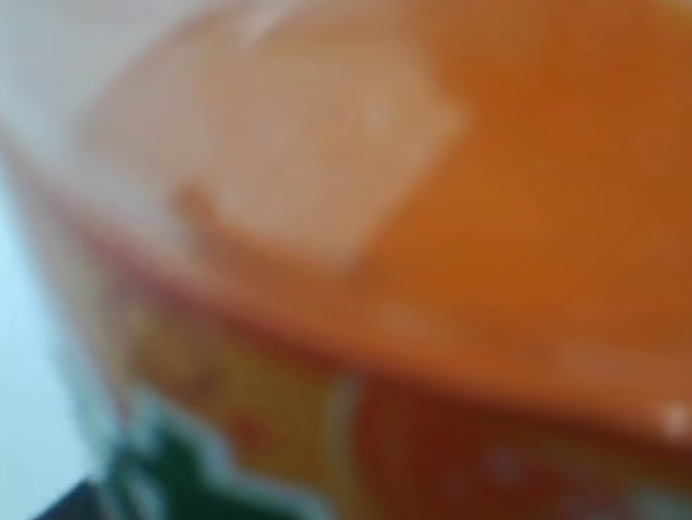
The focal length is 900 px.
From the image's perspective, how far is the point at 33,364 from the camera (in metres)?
0.222

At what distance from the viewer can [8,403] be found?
21.5cm

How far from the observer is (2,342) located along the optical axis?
0.227 meters

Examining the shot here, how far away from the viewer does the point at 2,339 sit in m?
0.228

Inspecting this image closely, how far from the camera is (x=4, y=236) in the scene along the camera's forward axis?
25.4 centimetres
